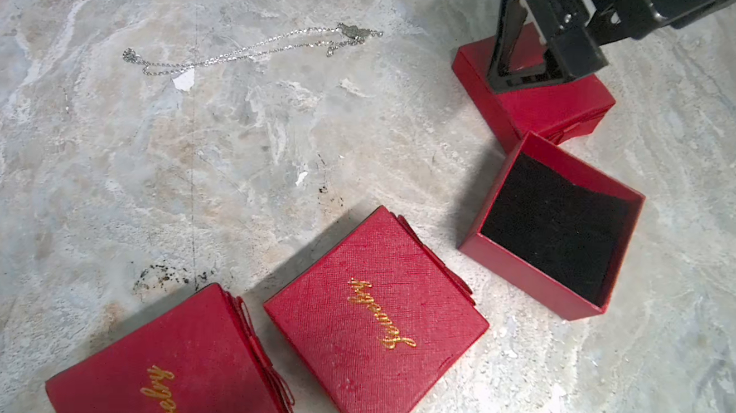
Can I get the width of the red box at [377, 317], in centimeters? Tell me briefly. Answer: Edge to edge, the red box at [377, 317] spans 9 centimetres.
Checking: how far is the red box at [377, 317] from my camera right now, in centimeters? Tell me briefly. Answer: The red box at [377, 317] has a depth from the camera of 19 centimetres.
